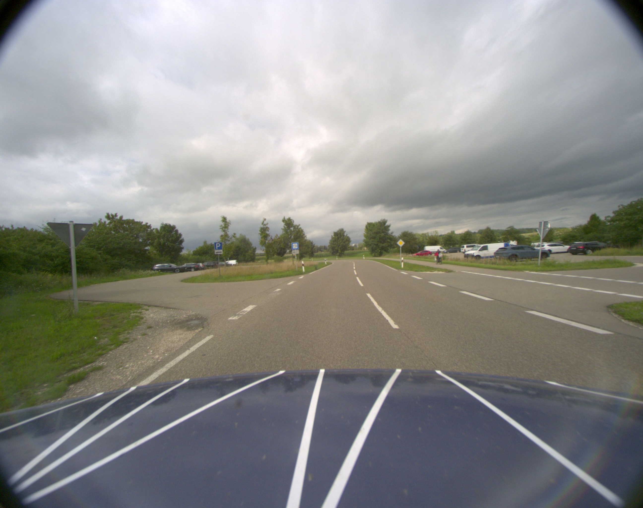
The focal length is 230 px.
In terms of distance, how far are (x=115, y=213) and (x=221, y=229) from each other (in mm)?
27975

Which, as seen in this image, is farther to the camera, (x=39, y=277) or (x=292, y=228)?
(x=292, y=228)

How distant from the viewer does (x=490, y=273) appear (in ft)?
49.2

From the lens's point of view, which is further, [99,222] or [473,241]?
[473,241]

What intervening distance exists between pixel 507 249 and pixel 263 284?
23619 millimetres

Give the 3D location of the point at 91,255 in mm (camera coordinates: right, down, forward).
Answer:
(-23625, -151, 23092)

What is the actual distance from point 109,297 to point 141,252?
3388 cm

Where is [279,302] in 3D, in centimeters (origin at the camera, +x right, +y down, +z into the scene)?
(-148, 160, 781)

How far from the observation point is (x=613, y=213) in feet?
88.2

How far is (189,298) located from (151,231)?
131 ft

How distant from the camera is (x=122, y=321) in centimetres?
637

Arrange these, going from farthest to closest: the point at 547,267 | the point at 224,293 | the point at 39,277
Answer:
the point at 39,277, the point at 547,267, the point at 224,293

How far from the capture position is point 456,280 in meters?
12.7

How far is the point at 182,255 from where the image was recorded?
61117 mm

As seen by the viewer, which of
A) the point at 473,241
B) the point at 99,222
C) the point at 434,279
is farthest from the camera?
the point at 473,241

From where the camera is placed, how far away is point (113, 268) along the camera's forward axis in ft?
96.8

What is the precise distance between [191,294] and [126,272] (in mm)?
21801

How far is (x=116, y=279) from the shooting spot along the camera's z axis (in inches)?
901

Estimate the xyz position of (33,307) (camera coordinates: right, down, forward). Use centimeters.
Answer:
(-1190, 210, 929)

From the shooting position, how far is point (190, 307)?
773cm

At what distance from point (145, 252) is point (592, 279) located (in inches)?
2057

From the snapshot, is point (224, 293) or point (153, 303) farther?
point (224, 293)

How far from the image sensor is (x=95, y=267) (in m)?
23.8
